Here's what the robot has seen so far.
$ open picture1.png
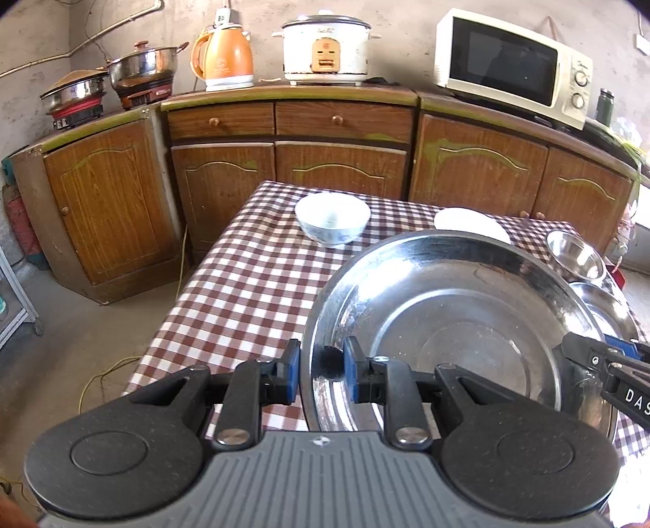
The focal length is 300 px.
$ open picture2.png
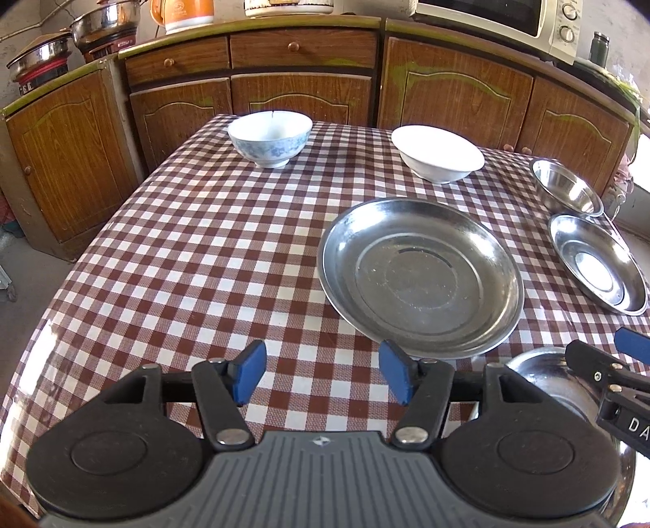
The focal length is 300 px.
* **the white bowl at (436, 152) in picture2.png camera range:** 18.2 in.
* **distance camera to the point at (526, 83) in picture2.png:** 19.6 in.
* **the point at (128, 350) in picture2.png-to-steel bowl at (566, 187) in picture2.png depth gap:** 7.8 in.
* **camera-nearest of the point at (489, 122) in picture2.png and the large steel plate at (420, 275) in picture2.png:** The large steel plate at (420, 275) in picture2.png.
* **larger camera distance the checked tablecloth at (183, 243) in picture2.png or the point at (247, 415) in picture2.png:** The checked tablecloth at (183, 243) in picture2.png.
